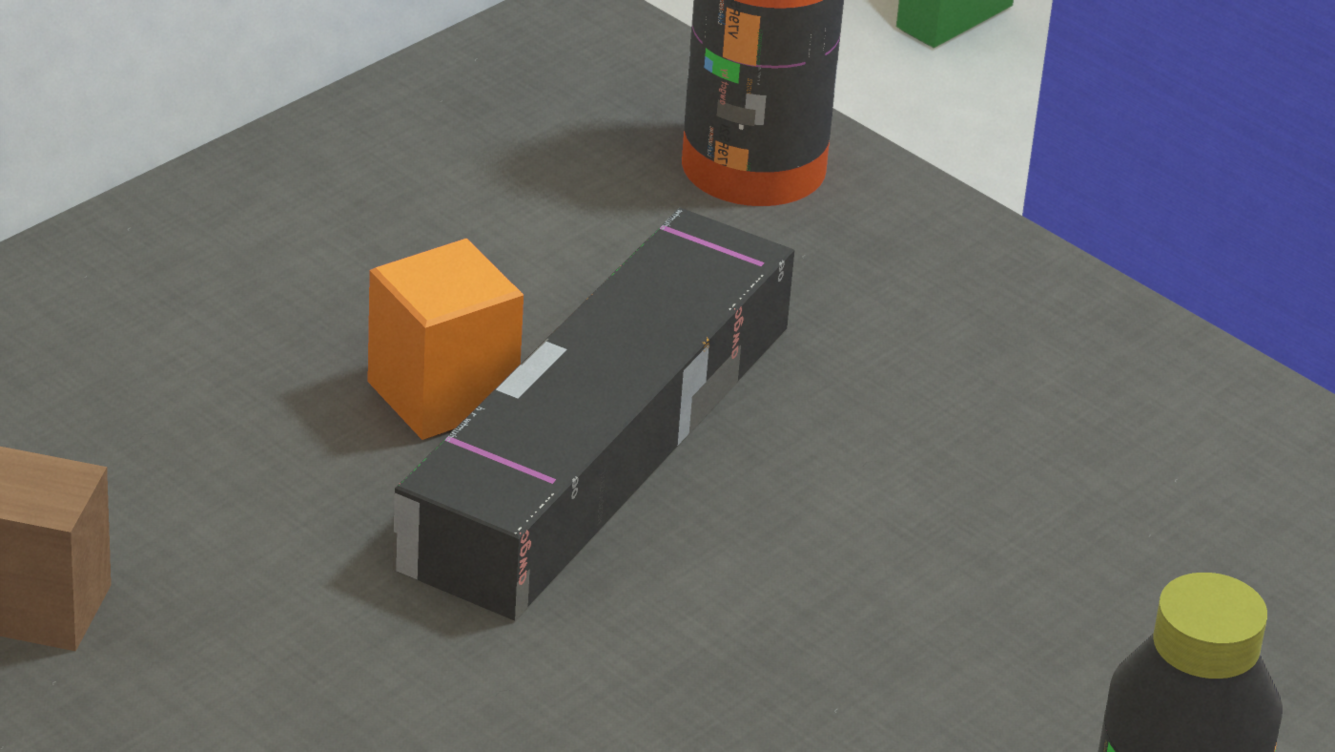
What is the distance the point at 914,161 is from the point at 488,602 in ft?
0.998

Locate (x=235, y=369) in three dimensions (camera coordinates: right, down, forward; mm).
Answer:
(-147, -2, 1321)

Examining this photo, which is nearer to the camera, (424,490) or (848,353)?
(424,490)

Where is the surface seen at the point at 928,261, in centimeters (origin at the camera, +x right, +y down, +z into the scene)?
(9.3, -4.1, 139.6)

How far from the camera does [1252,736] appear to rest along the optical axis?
1085mm

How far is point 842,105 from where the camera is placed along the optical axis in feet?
8.655

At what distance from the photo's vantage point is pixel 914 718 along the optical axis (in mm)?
1203

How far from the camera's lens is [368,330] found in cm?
130.5

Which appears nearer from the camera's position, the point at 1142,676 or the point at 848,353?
the point at 1142,676

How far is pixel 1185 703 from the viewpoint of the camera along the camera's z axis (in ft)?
3.543

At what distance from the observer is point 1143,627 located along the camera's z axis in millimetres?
1243

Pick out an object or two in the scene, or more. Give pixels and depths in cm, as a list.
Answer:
- block (441, 334): 127.3 cm

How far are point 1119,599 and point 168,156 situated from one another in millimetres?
397

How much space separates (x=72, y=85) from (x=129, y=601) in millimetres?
227

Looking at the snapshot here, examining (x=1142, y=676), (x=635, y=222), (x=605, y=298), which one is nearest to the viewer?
(x=1142, y=676)

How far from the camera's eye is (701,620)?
123.3 centimetres

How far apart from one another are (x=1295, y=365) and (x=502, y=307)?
653mm

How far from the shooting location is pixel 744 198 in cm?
141.5
